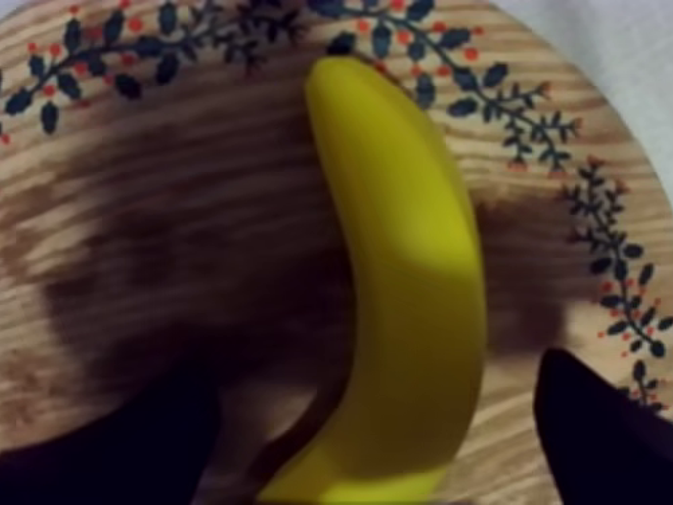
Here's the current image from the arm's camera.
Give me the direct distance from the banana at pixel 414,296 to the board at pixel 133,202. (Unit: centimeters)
7 cm.

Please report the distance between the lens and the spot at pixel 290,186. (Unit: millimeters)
127 mm.

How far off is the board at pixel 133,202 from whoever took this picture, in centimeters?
12 cm.

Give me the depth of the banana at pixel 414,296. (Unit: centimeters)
10 cm.

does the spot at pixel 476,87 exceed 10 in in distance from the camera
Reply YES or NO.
NO.

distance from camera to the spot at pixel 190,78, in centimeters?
11 cm.

